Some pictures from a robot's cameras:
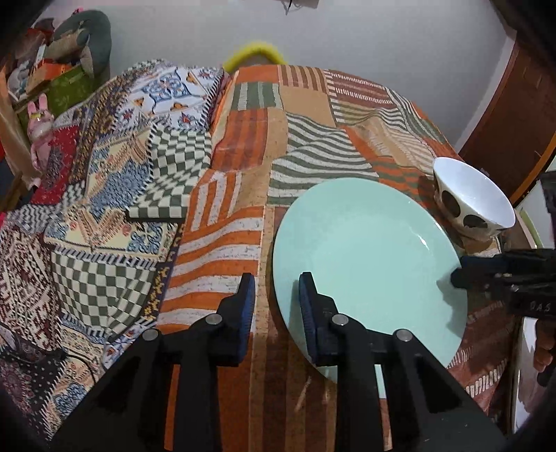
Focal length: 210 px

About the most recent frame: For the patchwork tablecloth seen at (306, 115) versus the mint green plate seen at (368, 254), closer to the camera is the mint green plate.
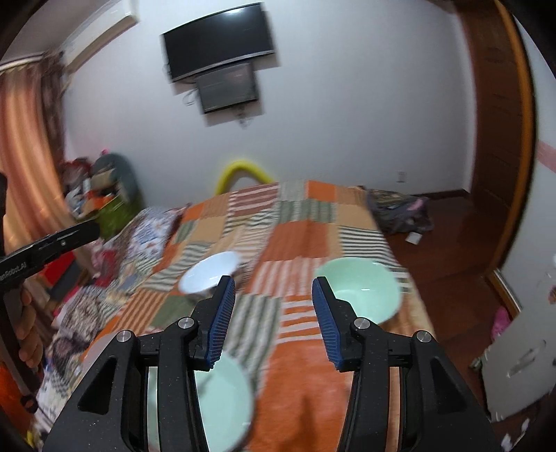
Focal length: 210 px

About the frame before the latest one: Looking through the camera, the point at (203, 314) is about 0.12m away.
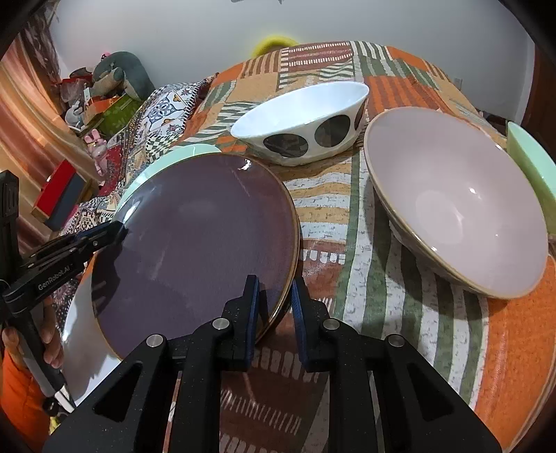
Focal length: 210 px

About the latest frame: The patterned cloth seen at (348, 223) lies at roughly 0.14m from the camera.
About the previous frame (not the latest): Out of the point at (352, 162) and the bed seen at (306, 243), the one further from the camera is the point at (352, 162).
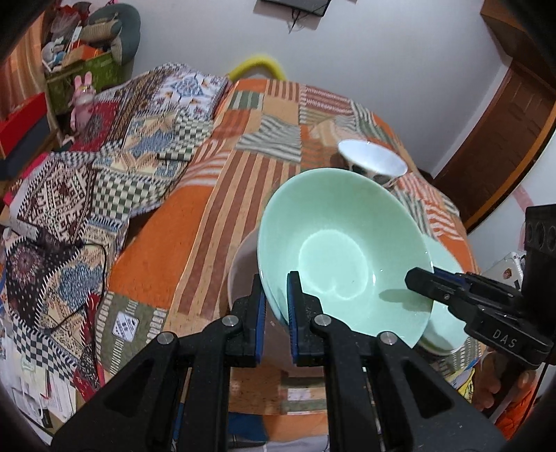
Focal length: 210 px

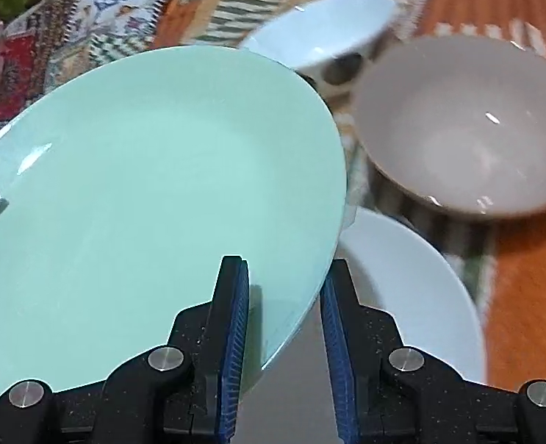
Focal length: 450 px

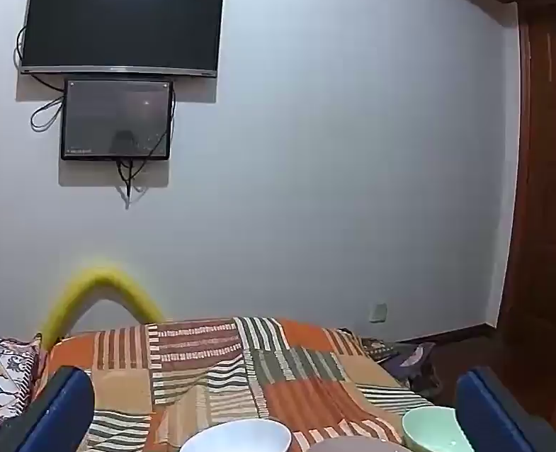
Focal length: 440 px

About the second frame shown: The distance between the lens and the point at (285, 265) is 0.45m.
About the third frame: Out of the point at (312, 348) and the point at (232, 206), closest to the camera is the point at (312, 348).
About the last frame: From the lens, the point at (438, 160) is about 2.08m away.
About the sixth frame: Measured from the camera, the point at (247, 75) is 1.65m away.
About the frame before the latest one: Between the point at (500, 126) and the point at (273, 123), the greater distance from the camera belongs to the point at (500, 126).
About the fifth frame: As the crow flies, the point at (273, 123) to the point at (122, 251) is 0.07m.
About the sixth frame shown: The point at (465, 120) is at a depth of 2.12m.
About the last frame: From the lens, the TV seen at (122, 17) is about 1.37m away.
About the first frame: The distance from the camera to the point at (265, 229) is 0.16m.
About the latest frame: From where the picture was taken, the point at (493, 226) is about 2.32m away.
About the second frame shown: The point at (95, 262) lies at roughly 0.88m from the camera.
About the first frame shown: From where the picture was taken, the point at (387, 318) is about 0.13m away.
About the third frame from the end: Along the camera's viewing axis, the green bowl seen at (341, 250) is 0.18m out.
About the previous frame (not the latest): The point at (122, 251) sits 0.16m from the camera.
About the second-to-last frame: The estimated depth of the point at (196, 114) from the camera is 0.17m.
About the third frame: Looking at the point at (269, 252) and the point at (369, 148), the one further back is the point at (269, 252).
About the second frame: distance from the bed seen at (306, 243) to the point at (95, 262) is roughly 1.12m
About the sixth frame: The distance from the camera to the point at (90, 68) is 1.35m.
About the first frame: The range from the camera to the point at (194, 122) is 0.34m.
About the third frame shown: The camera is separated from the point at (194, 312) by 0.13m.
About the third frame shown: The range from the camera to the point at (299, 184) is 0.18m.
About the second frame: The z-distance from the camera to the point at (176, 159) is 1.47m.
